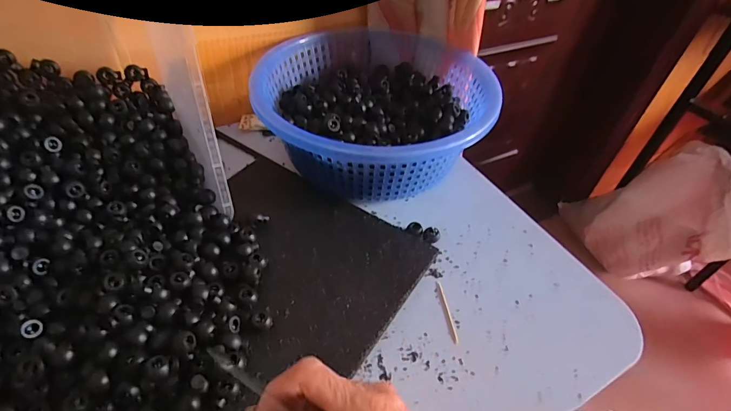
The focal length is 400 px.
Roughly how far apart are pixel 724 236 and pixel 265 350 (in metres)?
1.214

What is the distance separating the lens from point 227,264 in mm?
365

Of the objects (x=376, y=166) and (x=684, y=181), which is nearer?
(x=376, y=166)

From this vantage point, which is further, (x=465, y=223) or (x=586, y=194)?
(x=586, y=194)

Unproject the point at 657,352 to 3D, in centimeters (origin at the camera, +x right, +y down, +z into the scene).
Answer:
(97.7, 49.1, 132.2)

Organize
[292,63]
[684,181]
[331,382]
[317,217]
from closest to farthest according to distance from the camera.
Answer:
[331,382]
[317,217]
[292,63]
[684,181]

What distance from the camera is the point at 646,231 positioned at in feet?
3.979

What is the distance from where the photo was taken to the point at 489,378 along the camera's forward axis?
323mm

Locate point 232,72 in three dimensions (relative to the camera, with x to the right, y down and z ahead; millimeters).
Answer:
(-174, -174, 515)

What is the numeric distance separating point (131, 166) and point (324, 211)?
19.9cm

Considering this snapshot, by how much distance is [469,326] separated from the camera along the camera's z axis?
0.354m

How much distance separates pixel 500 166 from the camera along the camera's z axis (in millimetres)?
1442

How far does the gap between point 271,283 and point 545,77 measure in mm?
1144

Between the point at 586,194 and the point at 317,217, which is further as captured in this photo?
the point at 586,194

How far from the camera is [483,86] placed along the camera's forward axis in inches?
18.33

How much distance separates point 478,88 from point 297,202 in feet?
0.826

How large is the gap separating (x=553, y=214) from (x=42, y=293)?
152.6 cm

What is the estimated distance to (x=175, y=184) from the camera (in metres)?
0.409

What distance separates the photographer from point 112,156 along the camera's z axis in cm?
39.1

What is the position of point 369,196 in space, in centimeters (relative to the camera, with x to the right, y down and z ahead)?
(0.4, -1.0, 43.3)

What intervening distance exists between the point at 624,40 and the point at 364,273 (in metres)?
1.128

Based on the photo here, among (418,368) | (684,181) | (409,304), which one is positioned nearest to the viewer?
(418,368)

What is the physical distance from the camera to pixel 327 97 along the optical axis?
1.586 ft
